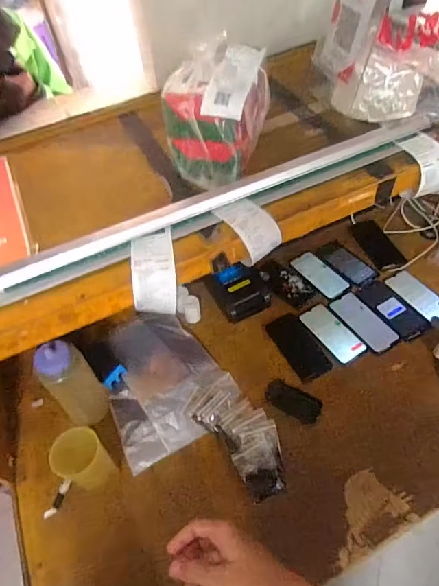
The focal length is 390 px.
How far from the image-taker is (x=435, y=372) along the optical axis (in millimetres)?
794

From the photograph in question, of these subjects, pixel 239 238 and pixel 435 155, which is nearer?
pixel 239 238

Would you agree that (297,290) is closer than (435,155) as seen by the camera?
No

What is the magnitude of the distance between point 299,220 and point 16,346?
0.42m

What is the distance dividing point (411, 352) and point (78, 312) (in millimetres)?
683

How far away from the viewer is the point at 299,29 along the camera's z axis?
844mm

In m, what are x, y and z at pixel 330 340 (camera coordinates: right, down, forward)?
(0.250, 0.106, 0.875)

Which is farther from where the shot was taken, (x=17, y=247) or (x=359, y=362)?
(x=359, y=362)

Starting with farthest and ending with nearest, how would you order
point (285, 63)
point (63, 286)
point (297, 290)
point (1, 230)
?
point (297, 290)
point (285, 63)
point (1, 230)
point (63, 286)

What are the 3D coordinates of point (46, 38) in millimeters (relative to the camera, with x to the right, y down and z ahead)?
(-926, -1369, 2115)

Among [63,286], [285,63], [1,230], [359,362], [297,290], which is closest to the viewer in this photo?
[63,286]

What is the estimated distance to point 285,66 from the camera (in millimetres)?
762

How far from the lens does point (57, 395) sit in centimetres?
72.1

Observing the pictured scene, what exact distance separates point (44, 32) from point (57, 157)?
192.0 cm

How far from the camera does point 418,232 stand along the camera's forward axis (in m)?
1.06

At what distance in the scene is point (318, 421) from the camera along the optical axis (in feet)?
2.48

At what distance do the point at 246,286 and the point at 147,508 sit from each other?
509mm

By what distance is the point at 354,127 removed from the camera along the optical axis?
0.69m

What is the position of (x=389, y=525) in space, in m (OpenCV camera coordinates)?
(0.282, 0.387, 0.644)

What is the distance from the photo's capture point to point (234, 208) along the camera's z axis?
0.57m

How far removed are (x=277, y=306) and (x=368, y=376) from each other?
25.4 centimetres

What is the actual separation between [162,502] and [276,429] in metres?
0.25

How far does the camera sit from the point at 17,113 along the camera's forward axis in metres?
0.77
